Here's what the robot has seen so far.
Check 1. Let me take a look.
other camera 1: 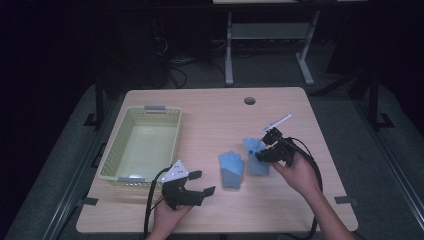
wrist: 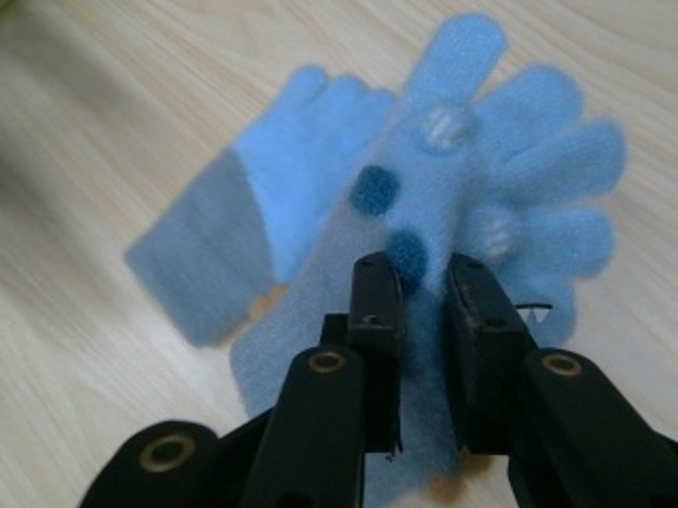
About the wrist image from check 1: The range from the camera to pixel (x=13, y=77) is 0.251 metres.
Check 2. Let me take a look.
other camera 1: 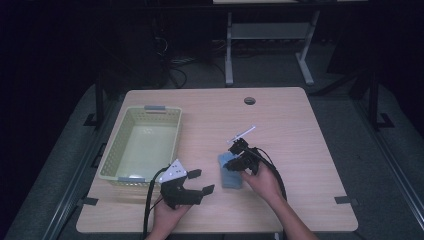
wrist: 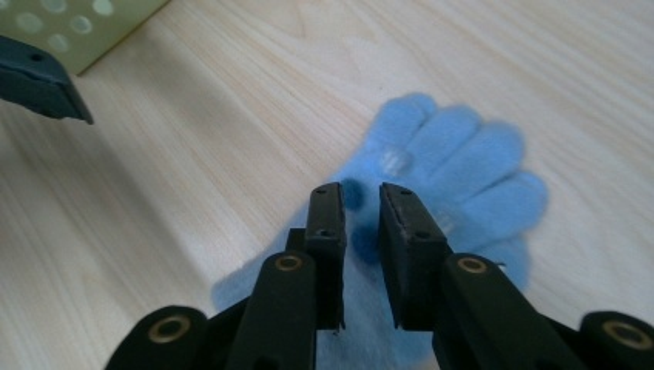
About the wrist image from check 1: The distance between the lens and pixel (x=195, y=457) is 0.055 metres.
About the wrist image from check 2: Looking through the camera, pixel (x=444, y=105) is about 0.156 metres away.
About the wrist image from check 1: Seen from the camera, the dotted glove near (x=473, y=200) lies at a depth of 0.089 metres.
